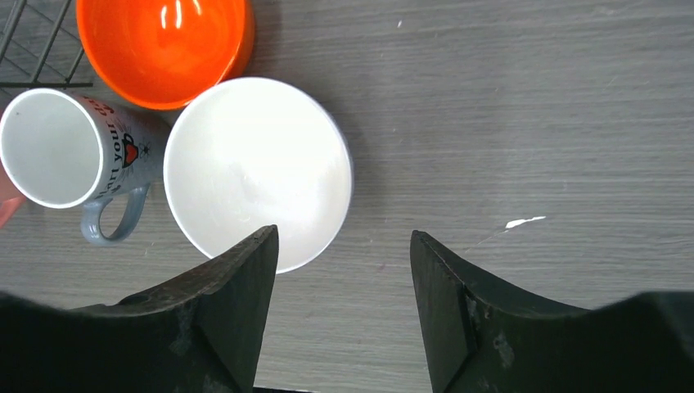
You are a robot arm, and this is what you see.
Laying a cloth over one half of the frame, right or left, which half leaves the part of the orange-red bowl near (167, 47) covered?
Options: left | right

left

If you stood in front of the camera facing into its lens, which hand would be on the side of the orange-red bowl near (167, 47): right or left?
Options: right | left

right

